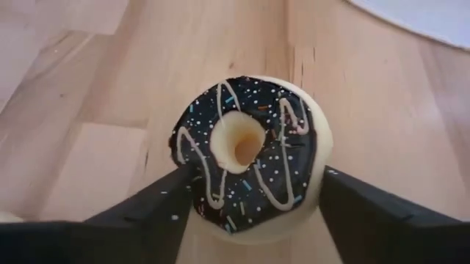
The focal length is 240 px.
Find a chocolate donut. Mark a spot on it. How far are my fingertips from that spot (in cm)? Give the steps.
Where the fingertips would meet: pixel (256, 174), depth ≈ 10.9 cm
Chocolate donut: pixel (250, 132), depth ≈ 10.5 cm
Ahead = object depth − fingertip depth = 10.5 − 10.9 = -0.4 cm
Right of the fingertips ≈ -0.3 cm
Down from the fingertips ≈ -1.9 cm
Straight-line distance = √(ahead² + right² + down²) = √((-0.4)² + (-0.3)² + (-1.9)²) = 2.0 cm
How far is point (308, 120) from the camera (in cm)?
9.6
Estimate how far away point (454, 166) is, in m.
0.153
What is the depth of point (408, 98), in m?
0.176
